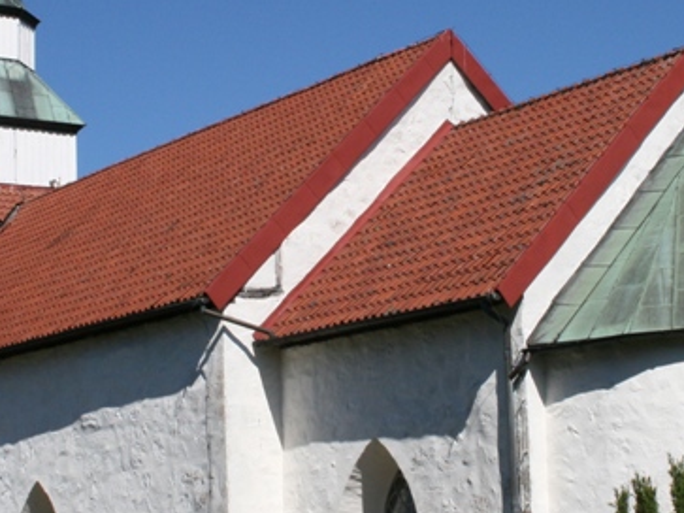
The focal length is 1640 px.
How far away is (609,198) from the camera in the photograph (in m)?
16.1

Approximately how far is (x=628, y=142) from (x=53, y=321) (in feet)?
25.0

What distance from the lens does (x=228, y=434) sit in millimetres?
17290

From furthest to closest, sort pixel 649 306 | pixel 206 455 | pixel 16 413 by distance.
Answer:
1. pixel 16 413
2. pixel 206 455
3. pixel 649 306

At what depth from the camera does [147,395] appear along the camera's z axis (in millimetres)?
18421

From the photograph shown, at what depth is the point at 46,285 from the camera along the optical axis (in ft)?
70.8

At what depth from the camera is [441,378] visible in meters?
15.8

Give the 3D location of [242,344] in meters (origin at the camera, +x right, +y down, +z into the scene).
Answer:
(-1.06, 0.93, 17.53)

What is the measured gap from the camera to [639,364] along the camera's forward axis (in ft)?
48.2

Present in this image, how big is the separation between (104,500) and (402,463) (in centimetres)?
436

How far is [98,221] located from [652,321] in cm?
1014

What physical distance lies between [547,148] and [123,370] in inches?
217

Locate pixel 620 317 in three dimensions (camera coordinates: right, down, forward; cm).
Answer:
(251, 55, 1479)

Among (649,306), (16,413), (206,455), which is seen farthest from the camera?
(16,413)

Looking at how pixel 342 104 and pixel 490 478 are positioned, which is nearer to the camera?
pixel 490 478

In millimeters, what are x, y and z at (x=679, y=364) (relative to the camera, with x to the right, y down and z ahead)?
(2993, 962, 14560)

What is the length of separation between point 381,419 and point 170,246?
444 cm

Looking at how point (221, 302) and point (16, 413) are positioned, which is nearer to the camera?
point (221, 302)

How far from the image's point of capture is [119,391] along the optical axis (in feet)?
61.9

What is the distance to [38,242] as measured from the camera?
23757mm

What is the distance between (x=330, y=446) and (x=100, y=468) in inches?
133

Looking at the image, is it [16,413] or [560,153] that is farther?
[16,413]

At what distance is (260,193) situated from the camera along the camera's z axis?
753 inches
